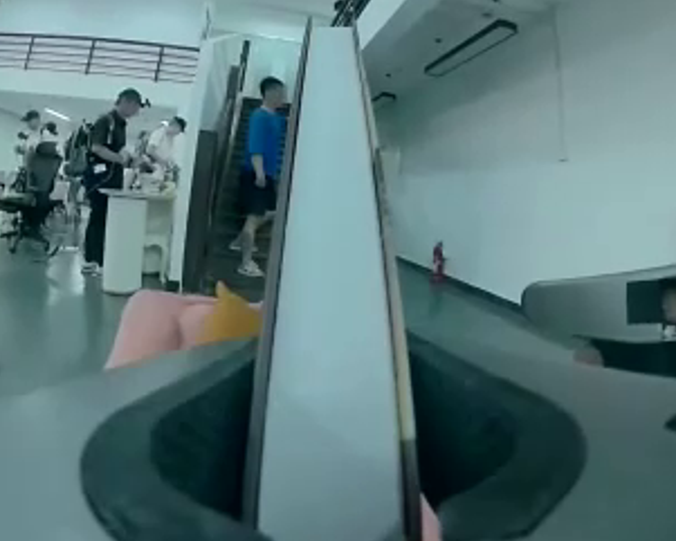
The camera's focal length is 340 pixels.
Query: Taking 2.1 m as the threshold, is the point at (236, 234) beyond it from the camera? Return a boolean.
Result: True
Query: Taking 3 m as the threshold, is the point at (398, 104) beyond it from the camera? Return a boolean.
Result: True
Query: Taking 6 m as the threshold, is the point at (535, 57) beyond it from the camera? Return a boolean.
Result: False
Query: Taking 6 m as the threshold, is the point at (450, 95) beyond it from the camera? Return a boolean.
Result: False
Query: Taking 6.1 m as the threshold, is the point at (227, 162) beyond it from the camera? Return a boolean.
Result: False
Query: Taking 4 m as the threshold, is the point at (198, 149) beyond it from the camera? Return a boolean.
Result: False
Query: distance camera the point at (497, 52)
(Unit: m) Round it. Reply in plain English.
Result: Around 2.7 m.
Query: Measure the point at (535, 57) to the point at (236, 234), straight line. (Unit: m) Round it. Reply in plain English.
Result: I get 3.3 m.
